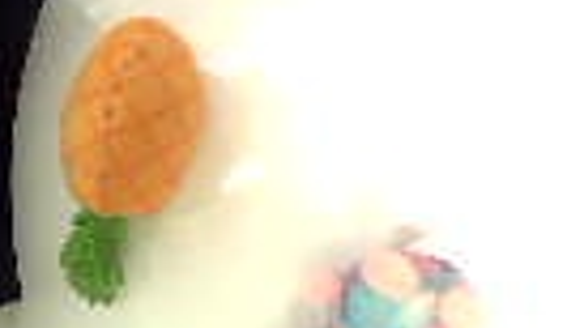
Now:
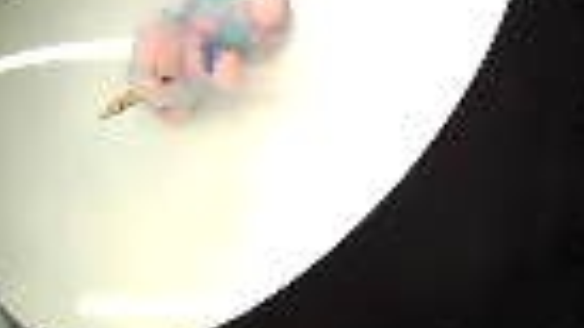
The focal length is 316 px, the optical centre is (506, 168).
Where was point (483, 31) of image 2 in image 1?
out of view
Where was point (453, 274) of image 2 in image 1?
hidden
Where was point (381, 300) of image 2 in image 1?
out of view
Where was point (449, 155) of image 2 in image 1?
hidden
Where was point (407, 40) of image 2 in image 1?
[573, 217]
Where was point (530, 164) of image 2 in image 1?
out of view
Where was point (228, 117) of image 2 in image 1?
out of view
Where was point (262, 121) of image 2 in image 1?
out of view
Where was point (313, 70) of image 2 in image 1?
[502, 305]
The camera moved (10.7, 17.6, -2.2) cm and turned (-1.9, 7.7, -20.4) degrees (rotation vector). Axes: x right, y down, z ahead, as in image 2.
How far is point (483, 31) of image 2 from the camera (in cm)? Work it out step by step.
In image 1: out of view, so can't triangulate
Estimated depth: about 34.8 cm
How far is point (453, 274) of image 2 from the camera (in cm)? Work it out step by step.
In image 1: hidden, so can't triangulate
Estimated depth: about 122.6 cm
